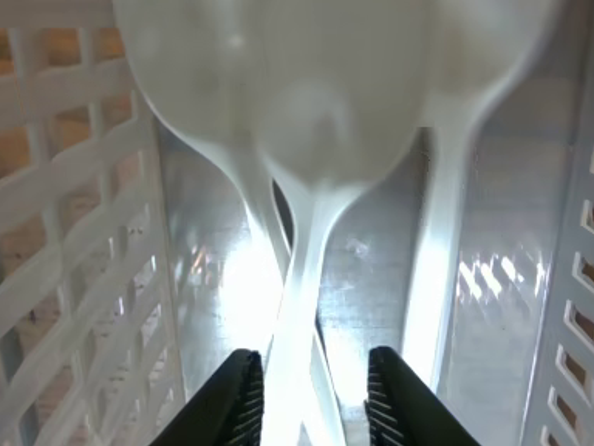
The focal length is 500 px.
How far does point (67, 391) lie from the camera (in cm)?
8.8

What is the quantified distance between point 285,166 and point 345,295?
0.136ft

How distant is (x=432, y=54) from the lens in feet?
0.375

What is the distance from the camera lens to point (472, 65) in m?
0.116

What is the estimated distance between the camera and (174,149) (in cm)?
12.8

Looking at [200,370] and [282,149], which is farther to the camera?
[200,370]

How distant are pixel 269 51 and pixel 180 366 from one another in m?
0.094

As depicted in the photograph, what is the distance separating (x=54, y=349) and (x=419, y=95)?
0.303 feet

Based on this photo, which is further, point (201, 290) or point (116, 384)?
point (201, 290)

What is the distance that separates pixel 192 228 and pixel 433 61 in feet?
0.244

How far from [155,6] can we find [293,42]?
0.102 ft

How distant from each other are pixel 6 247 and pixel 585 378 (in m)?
0.132

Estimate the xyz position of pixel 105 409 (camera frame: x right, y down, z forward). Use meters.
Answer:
(-0.039, 0.038, 0.103)

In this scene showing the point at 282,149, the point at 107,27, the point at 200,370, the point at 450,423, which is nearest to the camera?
the point at 450,423

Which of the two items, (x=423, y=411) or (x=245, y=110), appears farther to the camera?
(x=245, y=110)

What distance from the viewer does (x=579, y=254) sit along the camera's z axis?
0.124 meters

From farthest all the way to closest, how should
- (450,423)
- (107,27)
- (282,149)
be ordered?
(282,149) > (107,27) > (450,423)

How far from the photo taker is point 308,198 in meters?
0.128

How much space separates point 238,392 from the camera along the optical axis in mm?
74

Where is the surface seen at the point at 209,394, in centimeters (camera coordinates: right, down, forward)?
(-1.3, 2.5, 7.4)

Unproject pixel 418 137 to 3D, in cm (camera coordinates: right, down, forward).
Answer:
(3.0, -2.1, 12.3)

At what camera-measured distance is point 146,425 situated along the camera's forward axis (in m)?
0.125

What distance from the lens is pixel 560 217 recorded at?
0.428 ft
